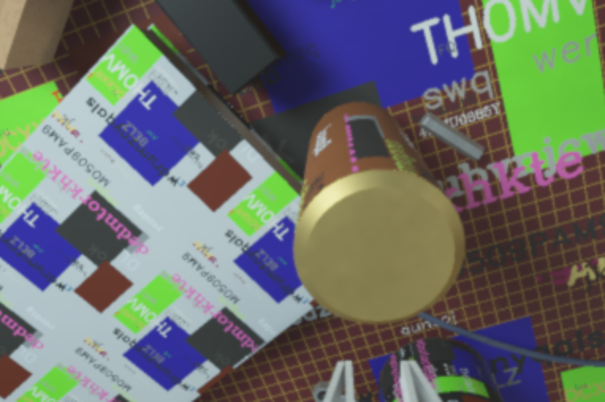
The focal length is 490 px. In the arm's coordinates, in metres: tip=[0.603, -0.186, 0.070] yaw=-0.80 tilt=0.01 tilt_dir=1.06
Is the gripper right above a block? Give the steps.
Block: pixel (205, 5)
Where the gripper would land: (364, 284)
Offset right in the image ≈ -0.064 m
Offset up in the image ≈ 0.083 m
Image right, in the arm's axes = (cos(yaw), sin(yaw)) = (cos(-0.80), sin(-0.80)) = (0.697, -0.717)
Image up, in the arm's axes = (-sin(yaw), cos(yaw)) = (0.717, 0.697)
Move = offset right × image right + offset up × image up = -0.064 × (0.697, -0.717) + 0.083 × (0.717, 0.697) = (0.015, 0.104) m
New position = tip + move = (0.603, -0.186) + (0.015, 0.104) = (0.618, -0.082) m
Length of the move = √(0.015² + 0.104²) = 0.105 m
Lined up (within 0.02 m)? 0.105 ≥ 0.02, so no
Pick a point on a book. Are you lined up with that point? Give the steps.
Book: pixel (110, 261)
Where the gripper would land: (364, 284)
Offset right in the image ≈ -0.132 m
Offset up in the image ≈ -0.047 m (as if seen from straight overhead; perspective puts the point's pixel above the landing spot)
Image right, in the arm's axes = (cos(yaw), sin(yaw)) = (cos(-0.80), sin(-0.80)) = (0.697, -0.717)
Image up, in the arm's axes = (-sin(yaw), cos(yaw)) = (0.717, 0.697)
Move = offset right × image right + offset up × image up = -0.132 × (0.697, -0.717) + (-0.047) × (0.717, 0.697) = (-0.126, 0.062) m
New position = tip + move = (0.603, -0.186) + (-0.126, 0.062) = (0.477, -0.124) m
Length of the move = √((-0.126)² + 0.062²) = 0.140 m
Lined up (within 0.02 m)? 0.140 ≥ 0.02, so no
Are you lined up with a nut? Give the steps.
Nut: pixel (320, 388)
Where the gripper would land: (364, 284)
Offset right in the image ≈ -0.019 m
Offset up in the image ≈ -0.153 m
Image right, in the arm's axes = (cos(yaw), sin(yaw)) = (cos(-0.80), sin(-0.80)) = (0.697, -0.717)
Image up, in the arm's axes = (-sin(yaw), cos(yaw)) = (0.717, 0.697)
Move = offset right × image right + offset up × image up = -0.019 × (0.697, -0.717) + (-0.153) × (0.717, 0.697) = (-0.123, -0.093) m
New position = tip + move = (0.603, -0.186) + (-0.123, -0.093) = (0.480, -0.279) m
Length of the move = √((-0.123)² + (-0.093)²) = 0.154 m
Lined up (within 0.02 m)? 0.154 ≥ 0.02, so no
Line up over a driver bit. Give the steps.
Driver bit: pixel (452, 136)
Where the gripper would land: (364, 284)
Offset right in the image ≈ 0.055 m
Offset up in the image ≈ 0.016 m
Image right, in the arm's axes = (cos(yaw), sin(yaw)) = (cos(-0.80), sin(-0.80)) = (0.697, -0.717)
Image up, in the arm's axes = (-sin(yaw), cos(yaw)) = (0.717, 0.697)
Move = offset right × image right + offset up × image up = 0.055 × (0.697, -0.717) + 0.016 × (0.717, 0.697) = (0.050, -0.028) m
New position = tip + move = (0.603, -0.186) + (0.050, -0.028) = (0.653, -0.214) m
Length of the move = √(0.050² + (-0.028)²) = 0.057 m
Lined up to begin with (within 0.02 m)? 0.057 ≥ 0.02, so no
